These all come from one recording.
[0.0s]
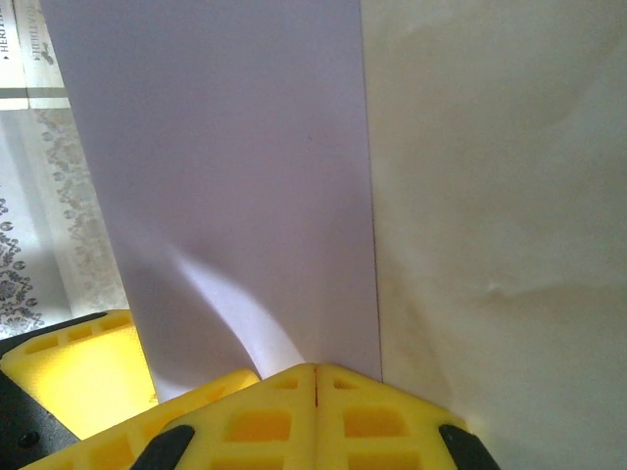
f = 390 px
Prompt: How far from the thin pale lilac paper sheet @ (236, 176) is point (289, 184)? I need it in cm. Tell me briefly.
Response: I get 1.6 centimetres.

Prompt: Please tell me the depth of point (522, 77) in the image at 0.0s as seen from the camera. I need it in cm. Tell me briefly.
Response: Its depth is about 4.6 centimetres.

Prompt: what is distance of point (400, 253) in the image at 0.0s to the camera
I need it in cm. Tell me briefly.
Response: 6.7 centimetres, roughly.

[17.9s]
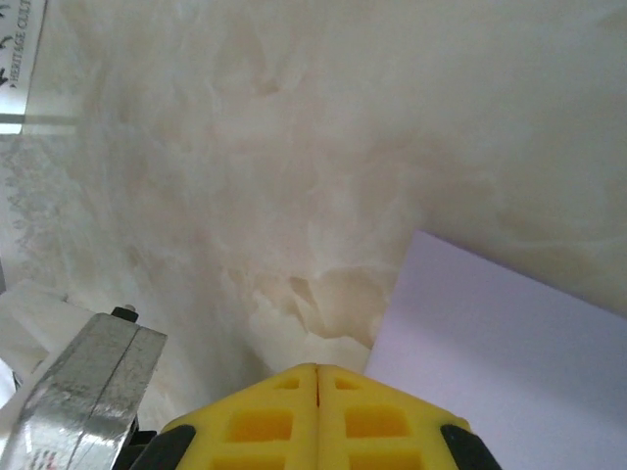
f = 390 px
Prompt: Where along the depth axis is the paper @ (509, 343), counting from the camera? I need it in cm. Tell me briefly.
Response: Roughly 9.4 centimetres from the viewpoint.

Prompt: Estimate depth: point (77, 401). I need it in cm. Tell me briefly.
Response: 9.3 centimetres.

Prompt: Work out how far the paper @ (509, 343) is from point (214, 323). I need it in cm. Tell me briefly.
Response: About 12.8 centimetres.

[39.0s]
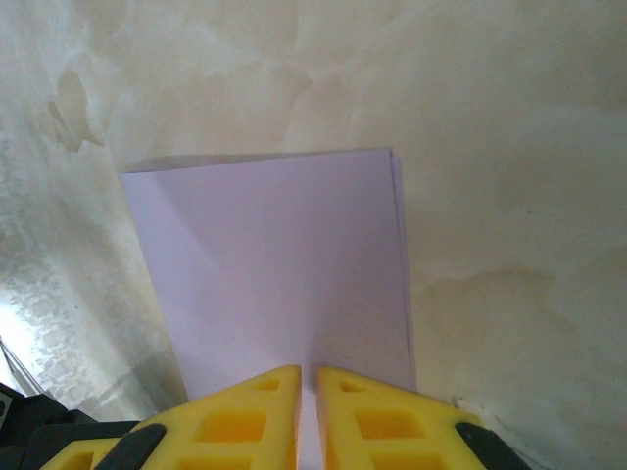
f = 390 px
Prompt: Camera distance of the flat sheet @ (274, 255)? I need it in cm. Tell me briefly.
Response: It's 8.8 centimetres away.

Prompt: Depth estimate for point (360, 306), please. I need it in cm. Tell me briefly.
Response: Close to 7.6 centimetres.

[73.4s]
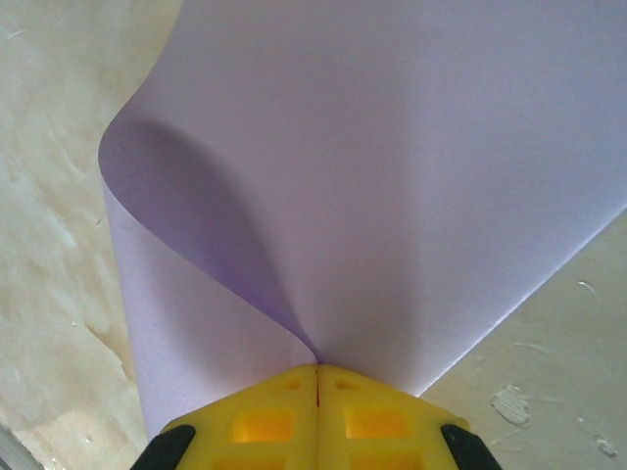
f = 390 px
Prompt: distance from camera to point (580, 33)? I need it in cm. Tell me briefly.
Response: 6.0 centimetres from the camera.

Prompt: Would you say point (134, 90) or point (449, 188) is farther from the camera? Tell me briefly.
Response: point (134, 90)

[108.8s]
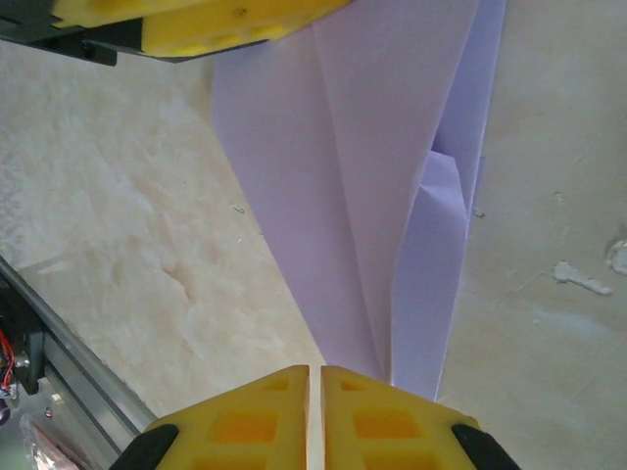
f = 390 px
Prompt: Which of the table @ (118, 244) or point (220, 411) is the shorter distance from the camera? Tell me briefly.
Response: Point (220, 411) sits closer.

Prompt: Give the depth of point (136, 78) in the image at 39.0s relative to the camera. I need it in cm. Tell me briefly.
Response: Looks like 10.4 centimetres.

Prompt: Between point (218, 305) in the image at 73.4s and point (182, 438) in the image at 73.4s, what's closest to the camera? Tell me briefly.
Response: It's point (182, 438) in the image at 73.4s.

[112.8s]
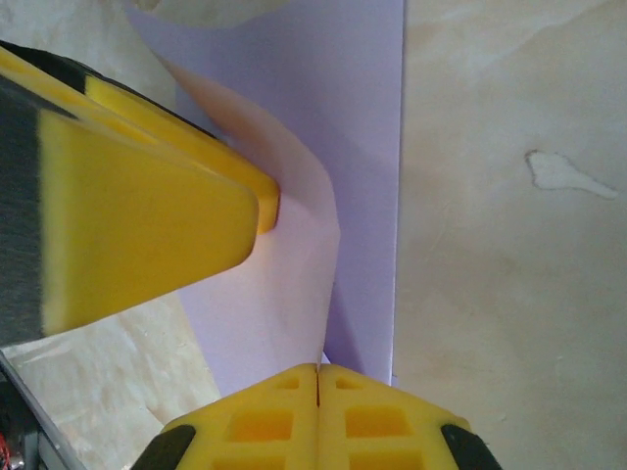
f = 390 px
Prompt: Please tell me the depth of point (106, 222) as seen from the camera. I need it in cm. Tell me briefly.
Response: Point (106, 222) sits about 6.1 centimetres away.

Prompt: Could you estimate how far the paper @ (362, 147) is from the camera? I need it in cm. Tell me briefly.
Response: About 10.0 centimetres from the camera.

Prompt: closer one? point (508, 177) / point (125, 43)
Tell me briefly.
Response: Point (508, 177) is closest.

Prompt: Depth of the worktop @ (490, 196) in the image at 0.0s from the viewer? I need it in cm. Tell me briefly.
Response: Somewhere near 5.3 centimetres.

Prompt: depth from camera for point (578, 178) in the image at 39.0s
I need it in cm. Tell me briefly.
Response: Maybe 4.6 centimetres.

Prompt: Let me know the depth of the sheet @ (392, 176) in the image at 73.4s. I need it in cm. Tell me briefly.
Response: That's 7.8 centimetres.

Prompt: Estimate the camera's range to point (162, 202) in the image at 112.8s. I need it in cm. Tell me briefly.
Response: Roughly 6.6 centimetres from the viewpoint.

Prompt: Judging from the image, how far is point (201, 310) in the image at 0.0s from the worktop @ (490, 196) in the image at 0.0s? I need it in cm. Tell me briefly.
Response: Around 8.7 centimetres, point to point.

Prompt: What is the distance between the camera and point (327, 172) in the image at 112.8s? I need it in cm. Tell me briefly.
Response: Close to 10.8 centimetres.

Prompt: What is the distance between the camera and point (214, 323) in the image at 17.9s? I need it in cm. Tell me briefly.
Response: Looks like 17.9 centimetres.

